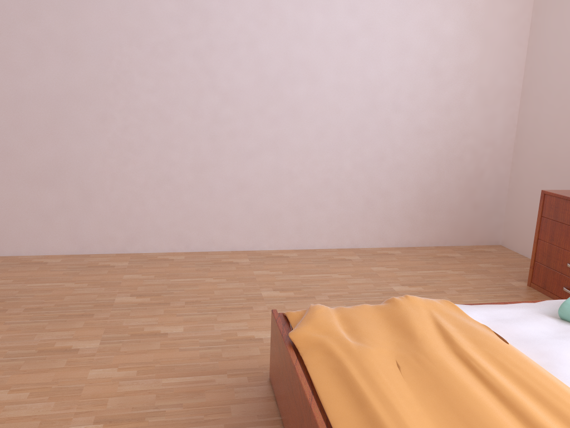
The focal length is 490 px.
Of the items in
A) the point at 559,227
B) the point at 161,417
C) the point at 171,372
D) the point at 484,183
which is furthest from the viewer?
the point at 484,183

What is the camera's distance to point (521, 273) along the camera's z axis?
3.39 m

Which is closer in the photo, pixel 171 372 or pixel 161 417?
pixel 161 417

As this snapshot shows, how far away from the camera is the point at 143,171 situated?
3.41 meters

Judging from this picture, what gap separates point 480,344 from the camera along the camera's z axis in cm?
162

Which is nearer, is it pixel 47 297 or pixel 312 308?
pixel 312 308

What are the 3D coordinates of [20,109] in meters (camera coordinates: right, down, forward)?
(-1.71, -0.67, 3.18)

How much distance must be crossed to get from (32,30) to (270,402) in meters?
2.71

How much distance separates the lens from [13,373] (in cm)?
196

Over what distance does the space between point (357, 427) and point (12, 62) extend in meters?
3.06

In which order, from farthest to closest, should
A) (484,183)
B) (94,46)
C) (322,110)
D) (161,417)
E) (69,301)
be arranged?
1. (484,183)
2. (322,110)
3. (94,46)
4. (69,301)
5. (161,417)

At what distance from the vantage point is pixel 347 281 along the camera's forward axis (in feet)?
10.3

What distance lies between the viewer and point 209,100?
339 cm

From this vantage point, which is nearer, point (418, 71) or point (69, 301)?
point (69, 301)

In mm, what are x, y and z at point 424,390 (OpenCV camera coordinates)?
(386, 488, 1368)

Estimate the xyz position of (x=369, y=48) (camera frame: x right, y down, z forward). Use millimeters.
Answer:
(606, -1178, 3523)

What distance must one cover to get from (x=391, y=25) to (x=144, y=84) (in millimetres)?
1777

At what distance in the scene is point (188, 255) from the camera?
11.6ft

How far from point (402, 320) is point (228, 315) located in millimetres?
1079

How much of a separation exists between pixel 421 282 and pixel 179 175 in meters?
1.79

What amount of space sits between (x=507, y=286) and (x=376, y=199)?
1123 millimetres

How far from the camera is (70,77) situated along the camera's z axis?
320 centimetres

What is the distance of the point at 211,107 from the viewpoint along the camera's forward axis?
3406 millimetres
